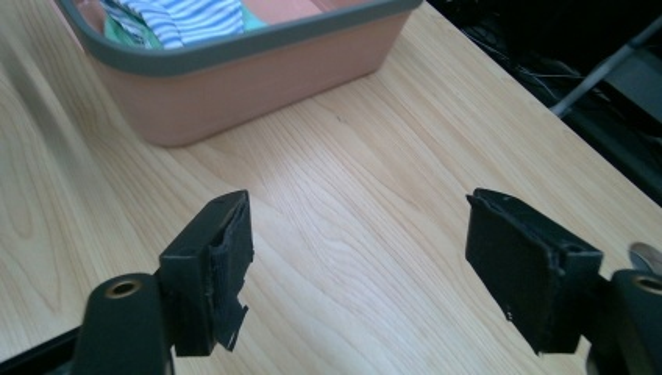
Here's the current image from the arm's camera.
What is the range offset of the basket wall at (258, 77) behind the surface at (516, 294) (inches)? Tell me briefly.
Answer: 6.1 inches behind.
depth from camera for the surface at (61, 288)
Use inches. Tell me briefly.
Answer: 7.3 inches.
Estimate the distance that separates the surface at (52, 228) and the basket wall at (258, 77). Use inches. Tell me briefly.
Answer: Roughly 6.1 inches in a straight line.
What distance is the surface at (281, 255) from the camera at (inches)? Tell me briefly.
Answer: 8.9 inches, roughly.
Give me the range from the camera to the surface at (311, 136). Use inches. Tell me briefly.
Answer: Depth: 11.2 inches.
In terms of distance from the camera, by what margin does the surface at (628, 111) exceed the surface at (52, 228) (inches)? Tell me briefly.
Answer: Close to 59.9 inches.
